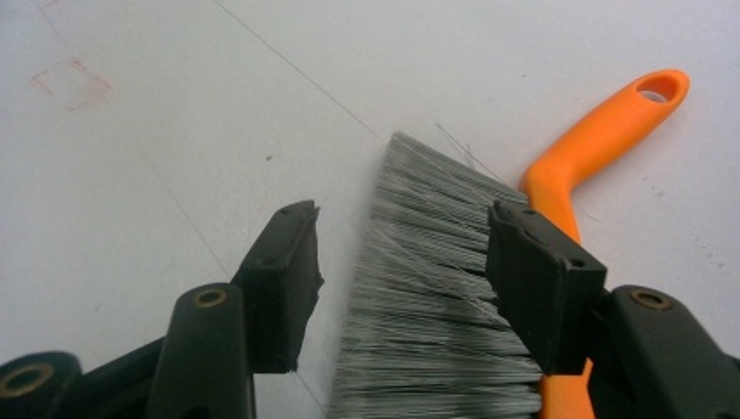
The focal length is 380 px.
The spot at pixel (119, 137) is 0.0 cm above the table.
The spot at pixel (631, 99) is 1.5 cm above the table.
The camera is 14.0 cm above the table.
